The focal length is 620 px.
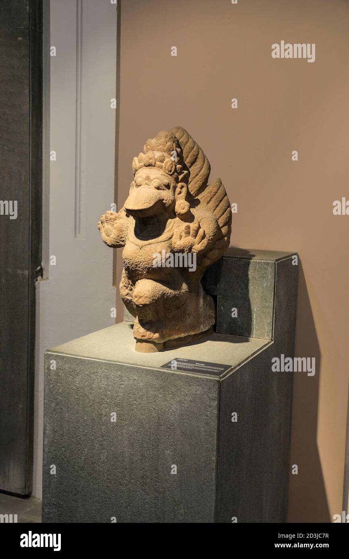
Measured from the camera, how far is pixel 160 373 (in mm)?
2223

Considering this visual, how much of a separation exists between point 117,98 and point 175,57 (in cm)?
41

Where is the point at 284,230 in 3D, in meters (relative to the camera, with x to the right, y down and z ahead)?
(0.56, -0.25, 3.13)

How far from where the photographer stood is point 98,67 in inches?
138

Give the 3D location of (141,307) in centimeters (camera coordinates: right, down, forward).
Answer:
(-13, 11, 236)

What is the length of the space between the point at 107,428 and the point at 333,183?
5.25 feet

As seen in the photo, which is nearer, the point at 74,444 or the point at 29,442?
the point at 74,444

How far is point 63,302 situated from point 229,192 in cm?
127

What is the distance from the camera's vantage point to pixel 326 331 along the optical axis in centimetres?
308

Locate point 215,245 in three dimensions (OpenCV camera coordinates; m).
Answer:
(0.17, -0.14, 2.54)

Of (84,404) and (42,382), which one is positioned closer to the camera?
(84,404)

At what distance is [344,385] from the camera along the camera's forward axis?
3.06m

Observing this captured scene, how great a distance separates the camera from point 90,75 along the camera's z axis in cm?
353

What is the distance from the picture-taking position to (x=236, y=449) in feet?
7.80

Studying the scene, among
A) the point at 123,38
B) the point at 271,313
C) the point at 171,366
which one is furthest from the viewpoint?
the point at 123,38

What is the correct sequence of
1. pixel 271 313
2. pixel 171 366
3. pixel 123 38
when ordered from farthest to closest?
1. pixel 123 38
2. pixel 271 313
3. pixel 171 366

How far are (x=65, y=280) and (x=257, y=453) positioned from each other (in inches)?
65.9

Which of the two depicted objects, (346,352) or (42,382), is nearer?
(346,352)

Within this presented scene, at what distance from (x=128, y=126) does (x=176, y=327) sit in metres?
1.41

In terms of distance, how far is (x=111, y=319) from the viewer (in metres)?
3.65

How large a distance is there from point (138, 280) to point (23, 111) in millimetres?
1754

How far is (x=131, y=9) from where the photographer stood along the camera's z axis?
11.0ft

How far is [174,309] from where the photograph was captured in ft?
8.19
